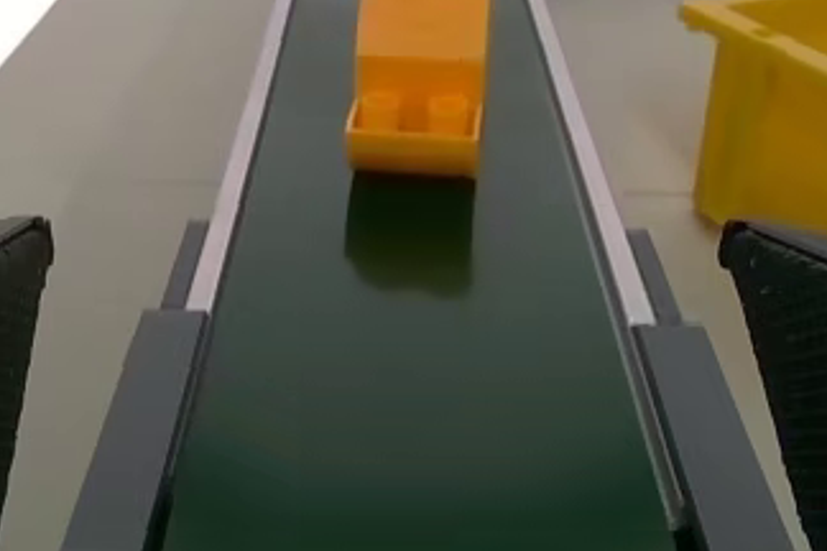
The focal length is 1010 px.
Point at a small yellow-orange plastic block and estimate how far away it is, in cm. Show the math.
Location: (424, 3)
Endpoints: (355, 49), (485, 61)
Span in the image = sqrt((485 - 355)^2 + (61 - 49)^2) = 131 px
Real span: about 2.5 cm
Depth = focal length * real span / span in the image = 1010 * 2.5 / 131 = 19.3 cm
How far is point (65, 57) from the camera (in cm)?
50.0
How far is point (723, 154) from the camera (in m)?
0.336
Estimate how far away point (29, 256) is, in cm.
10.6
